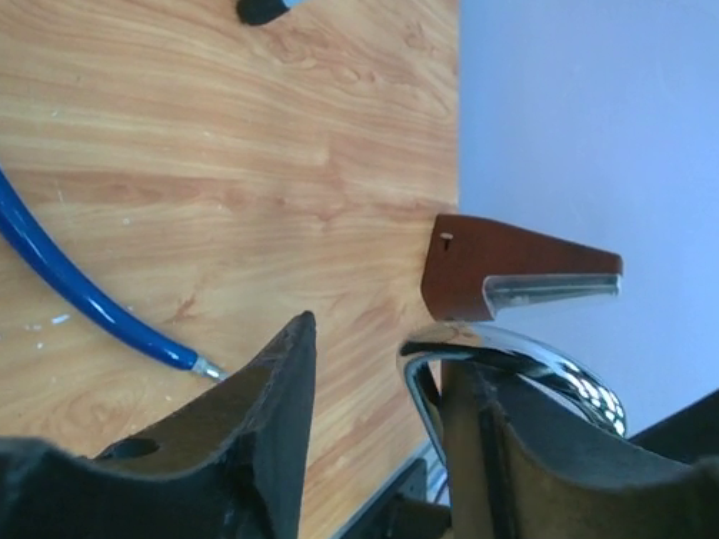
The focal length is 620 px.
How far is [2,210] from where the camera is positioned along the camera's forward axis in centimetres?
22.5

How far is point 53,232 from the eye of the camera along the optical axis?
25.3 cm

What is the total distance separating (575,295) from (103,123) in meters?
0.51

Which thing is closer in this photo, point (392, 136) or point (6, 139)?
point (6, 139)

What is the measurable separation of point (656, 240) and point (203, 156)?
1.987 feet

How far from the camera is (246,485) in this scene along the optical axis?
0.07 meters

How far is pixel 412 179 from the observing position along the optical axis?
2.049ft

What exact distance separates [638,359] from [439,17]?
48.0 centimetres

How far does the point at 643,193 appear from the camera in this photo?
2.434 feet

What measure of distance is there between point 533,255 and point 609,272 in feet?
0.25

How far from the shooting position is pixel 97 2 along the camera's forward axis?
0.877ft

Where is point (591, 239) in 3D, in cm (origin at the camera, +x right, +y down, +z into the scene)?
(29.4, -3.8, 77.3)

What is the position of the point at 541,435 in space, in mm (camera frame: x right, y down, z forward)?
(24, 22, 81)

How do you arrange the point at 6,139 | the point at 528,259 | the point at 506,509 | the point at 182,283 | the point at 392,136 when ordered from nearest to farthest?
the point at 506,509 → the point at 6,139 → the point at 182,283 → the point at 392,136 → the point at 528,259

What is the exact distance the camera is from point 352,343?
51.0cm

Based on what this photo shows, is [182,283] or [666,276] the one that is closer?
[182,283]

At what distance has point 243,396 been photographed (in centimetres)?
9.5

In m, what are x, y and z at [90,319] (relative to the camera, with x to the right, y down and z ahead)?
(-0.114, 0.021, 0.267)

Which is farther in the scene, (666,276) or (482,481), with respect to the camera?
(666,276)

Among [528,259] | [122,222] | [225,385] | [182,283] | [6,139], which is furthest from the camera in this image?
[528,259]

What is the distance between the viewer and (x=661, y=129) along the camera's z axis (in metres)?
0.73

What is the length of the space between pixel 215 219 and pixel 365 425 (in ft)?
0.88

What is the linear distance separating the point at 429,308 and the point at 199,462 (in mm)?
618
